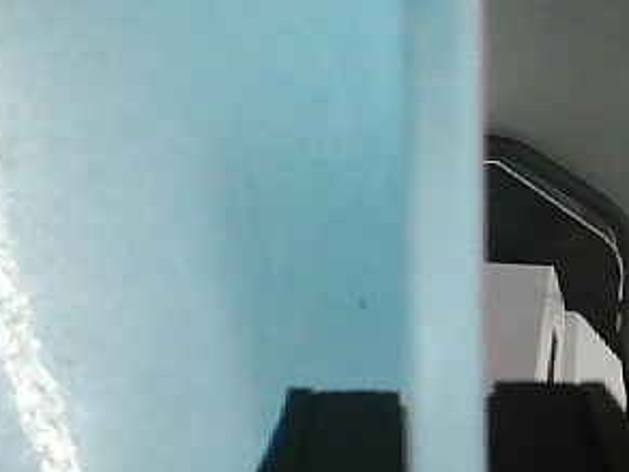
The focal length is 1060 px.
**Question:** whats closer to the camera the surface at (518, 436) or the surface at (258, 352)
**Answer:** surface at (518, 436)

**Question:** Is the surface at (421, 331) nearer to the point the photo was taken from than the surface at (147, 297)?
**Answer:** Yep

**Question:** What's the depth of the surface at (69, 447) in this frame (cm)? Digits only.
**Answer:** 19.7

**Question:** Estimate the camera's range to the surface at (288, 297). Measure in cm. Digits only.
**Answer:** 18.8

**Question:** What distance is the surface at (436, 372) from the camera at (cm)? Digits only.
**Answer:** 10.5

